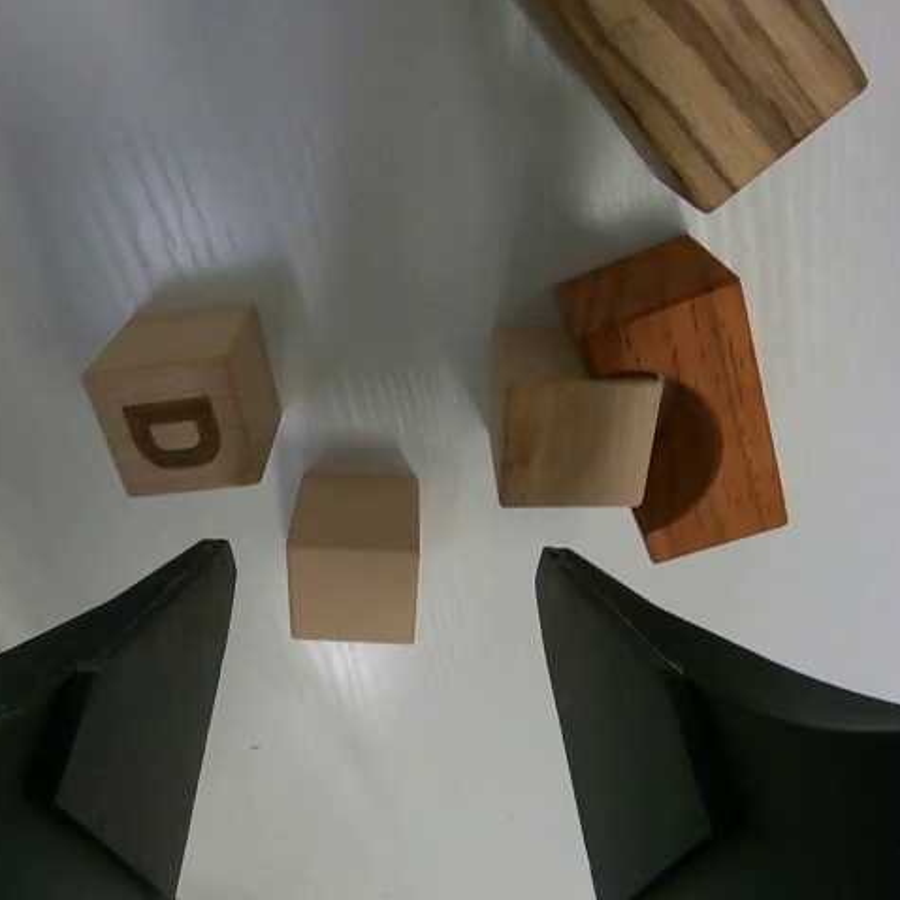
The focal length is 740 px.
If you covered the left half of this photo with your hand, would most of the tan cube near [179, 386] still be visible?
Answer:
No
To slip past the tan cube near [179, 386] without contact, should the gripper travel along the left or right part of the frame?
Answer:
Right
